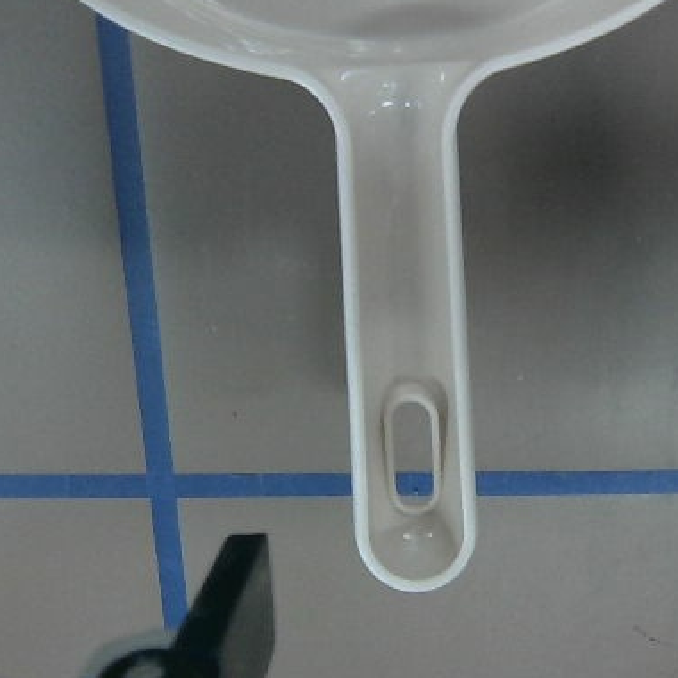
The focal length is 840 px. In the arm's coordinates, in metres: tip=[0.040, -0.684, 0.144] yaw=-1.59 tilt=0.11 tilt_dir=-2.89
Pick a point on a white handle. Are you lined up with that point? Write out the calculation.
White handle: at (395, 120)
Spot straight below the gripper: (476, 444)
Error right in the picture: about -0.018 m
Error up in the picture: about 0.077 m
Picture right, in the arm's axes = (cos(yaw), sin(yaw)) = (cos(-1.59), sin(-1.59)) = (-0.019, -1.000)
Picture up, in the arm's axes = (-sin(yaw), cos(yaw)) = (1.000, -0.019)
Move = error right * picture right + error up * picture up = -0.018 * (-0.019, -1.000) + 0.077 * (1.000, -0.019) = (0.077, 0.017) m
New position = tip + move = (0.040, -0.684) + (0.077, 0.017) = (0.117, -0.667) m
Distance to move = sqrt(0.077^2 + 0.017^2) = 0.079 m
Lined up (within 0.02 m)? 0.079 >= 0.02, so no
